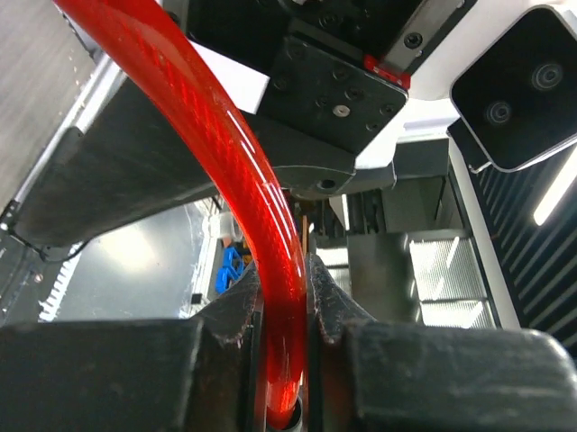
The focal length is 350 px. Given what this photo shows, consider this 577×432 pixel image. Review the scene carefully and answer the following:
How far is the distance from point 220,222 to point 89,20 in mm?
954

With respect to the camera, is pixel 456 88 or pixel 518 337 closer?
pixel 518 337

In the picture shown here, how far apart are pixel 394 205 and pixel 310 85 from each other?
4.827 metres

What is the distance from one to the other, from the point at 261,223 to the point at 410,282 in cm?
431.6

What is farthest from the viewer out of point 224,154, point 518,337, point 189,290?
point 189,290

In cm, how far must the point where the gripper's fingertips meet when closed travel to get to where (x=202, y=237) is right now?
88.0

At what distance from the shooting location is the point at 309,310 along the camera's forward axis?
87mm

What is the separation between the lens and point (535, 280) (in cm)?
304.6

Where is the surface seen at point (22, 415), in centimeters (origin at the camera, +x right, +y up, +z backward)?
(-2.2, -1.7, -3.0)

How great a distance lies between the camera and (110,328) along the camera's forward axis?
0.034 metres

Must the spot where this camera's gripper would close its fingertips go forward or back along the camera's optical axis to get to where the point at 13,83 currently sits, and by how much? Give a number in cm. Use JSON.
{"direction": "forward", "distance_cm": 31.0}

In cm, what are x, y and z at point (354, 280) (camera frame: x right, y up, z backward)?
(76.6, -72.8, -411.1)

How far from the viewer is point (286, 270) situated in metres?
0.090

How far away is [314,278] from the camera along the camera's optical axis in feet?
0.357

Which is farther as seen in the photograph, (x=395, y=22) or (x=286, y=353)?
(x=395, y=22)

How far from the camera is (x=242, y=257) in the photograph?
3.635 metres

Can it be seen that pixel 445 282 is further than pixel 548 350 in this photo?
Yes

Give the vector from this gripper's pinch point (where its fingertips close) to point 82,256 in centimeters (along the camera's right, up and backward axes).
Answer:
(-32.0, -4.3, -39.9)

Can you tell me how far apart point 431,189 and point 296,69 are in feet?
16.572

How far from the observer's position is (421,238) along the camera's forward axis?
4.321m

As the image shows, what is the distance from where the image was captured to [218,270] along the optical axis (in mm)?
3128

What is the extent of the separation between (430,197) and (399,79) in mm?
4984

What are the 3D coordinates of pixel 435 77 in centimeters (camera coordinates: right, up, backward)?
(5.9, 5.6, -14.1)

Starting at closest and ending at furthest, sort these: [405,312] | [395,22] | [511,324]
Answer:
[395,22] → [511,324] → [405,312]

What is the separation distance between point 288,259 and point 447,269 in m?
4.413

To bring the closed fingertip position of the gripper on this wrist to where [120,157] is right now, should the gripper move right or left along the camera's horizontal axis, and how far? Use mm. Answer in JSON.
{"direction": "left", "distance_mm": 54}

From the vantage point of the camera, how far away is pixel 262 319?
7.8 cm
